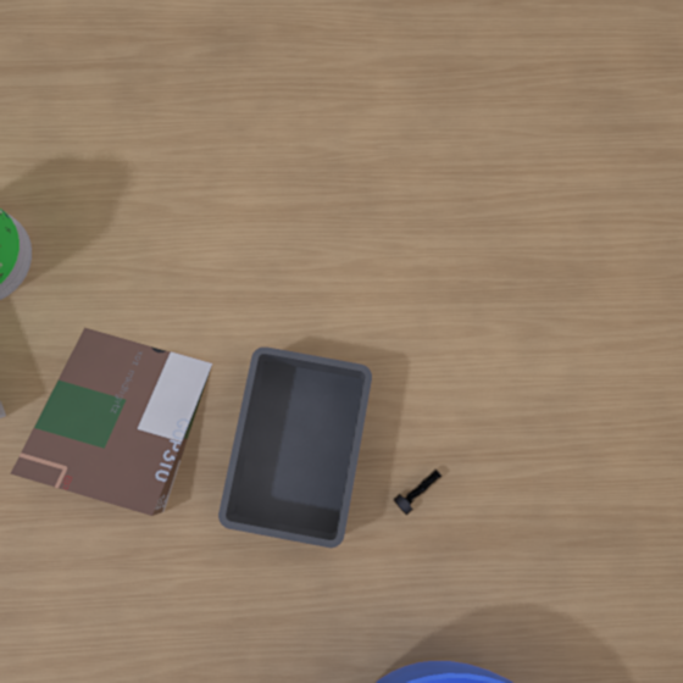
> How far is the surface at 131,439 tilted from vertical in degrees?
75
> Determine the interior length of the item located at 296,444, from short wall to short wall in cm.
8.5
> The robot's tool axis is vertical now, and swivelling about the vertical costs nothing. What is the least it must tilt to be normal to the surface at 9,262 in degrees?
90
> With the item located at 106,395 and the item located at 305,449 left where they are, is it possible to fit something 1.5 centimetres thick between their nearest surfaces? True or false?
True.
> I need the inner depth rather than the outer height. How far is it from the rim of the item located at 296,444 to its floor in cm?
3.1
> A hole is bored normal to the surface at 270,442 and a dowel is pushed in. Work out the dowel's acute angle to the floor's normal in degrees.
0
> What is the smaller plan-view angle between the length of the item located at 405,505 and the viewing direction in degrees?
46
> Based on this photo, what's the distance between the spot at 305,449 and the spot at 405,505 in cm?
6.2
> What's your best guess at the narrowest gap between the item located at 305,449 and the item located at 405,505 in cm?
2.3
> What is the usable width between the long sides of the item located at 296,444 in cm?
5.6
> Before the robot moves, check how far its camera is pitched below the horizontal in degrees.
80
